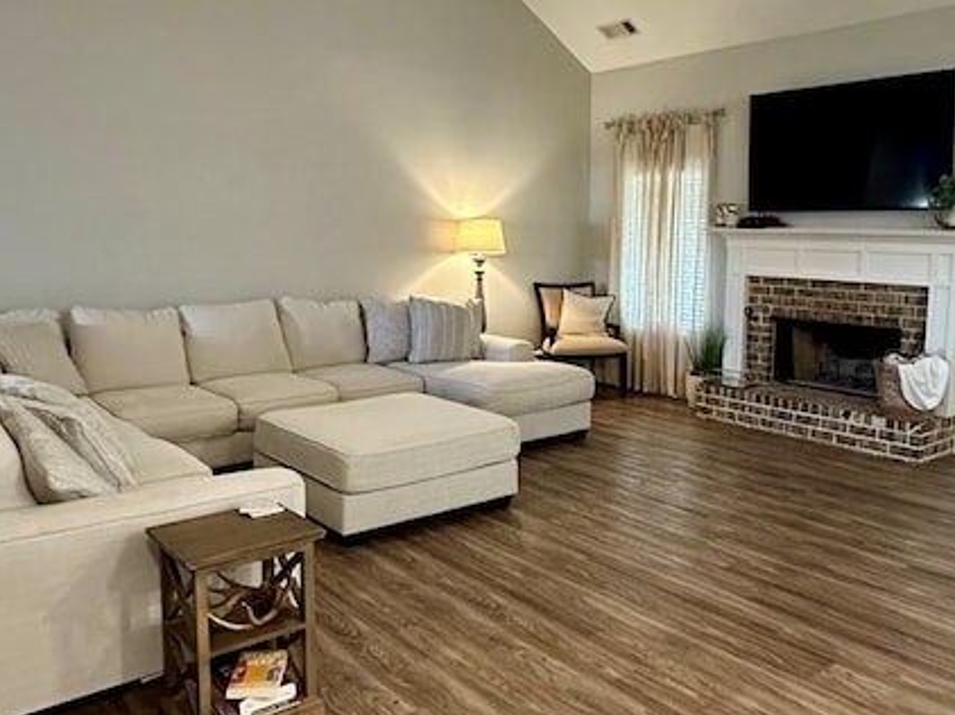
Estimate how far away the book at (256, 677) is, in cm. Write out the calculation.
Edge pixels: (229, 673), (286, 673)
Real size ≈ 15.8 cm
Size in pixels = 286 - 229 = 57 px
Focal length ≈ 810 px
Depth = focal length · real size / size in pixels = 810 · 15.8 / 57 = 224.5 cm
